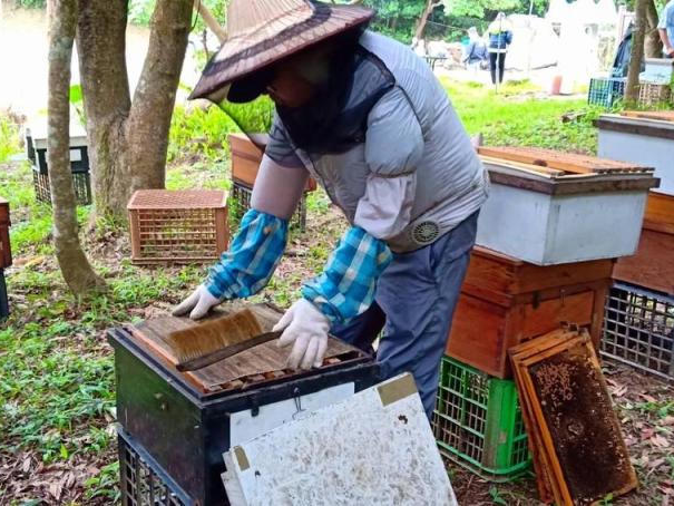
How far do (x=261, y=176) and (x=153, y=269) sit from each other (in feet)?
11.6

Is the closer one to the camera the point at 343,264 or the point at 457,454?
the point at 343,264

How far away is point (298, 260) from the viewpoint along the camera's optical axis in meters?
5.98

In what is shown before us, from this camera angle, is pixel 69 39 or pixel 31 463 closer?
pixel 31 463

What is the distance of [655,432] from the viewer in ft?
11.3

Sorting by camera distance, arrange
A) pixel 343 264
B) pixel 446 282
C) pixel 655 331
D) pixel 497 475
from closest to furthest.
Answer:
pixel 343 264 → pixel 446 282 → pixel 497 475 → pixel 655 331

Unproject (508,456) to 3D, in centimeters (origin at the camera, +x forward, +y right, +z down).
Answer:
(300, 68, 81)

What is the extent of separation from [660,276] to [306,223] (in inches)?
147

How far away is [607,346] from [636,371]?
0.22 m

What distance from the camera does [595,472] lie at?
290 cm

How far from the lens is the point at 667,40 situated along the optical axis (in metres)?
11.3

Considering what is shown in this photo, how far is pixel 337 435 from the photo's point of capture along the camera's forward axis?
5.58 feet

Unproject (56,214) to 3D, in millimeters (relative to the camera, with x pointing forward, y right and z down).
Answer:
(4704, -1775, -243)

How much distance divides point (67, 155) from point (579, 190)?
3.20 meters

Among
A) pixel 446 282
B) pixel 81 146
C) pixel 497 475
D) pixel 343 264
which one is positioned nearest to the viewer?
pixel 343 264

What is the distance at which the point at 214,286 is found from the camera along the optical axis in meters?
2.24

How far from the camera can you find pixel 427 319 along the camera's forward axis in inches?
97.7

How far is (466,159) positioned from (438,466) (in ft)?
3.54

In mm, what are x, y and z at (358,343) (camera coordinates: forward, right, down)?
(2786, 78, 338)

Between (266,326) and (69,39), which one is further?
(69,39)

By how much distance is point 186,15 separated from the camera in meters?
6.24

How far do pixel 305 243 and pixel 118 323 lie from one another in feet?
7.19

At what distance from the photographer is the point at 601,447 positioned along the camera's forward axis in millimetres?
2926
